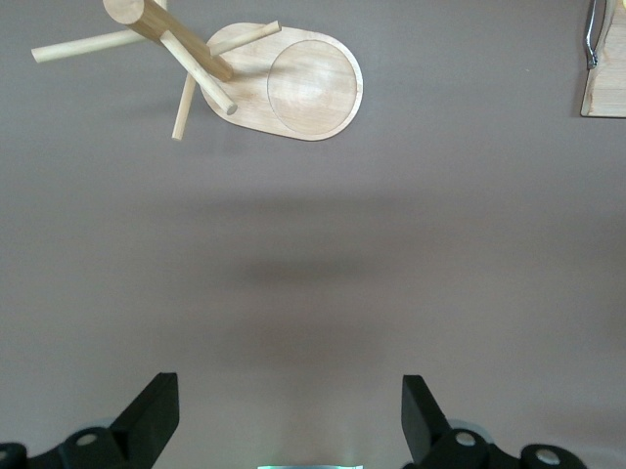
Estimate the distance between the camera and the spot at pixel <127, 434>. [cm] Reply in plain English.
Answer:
Estimated at 11.3 centimetres.
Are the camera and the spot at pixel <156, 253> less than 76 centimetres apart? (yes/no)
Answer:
Yes.
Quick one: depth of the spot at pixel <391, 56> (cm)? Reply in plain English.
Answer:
Maybe 50.0 centimetres.
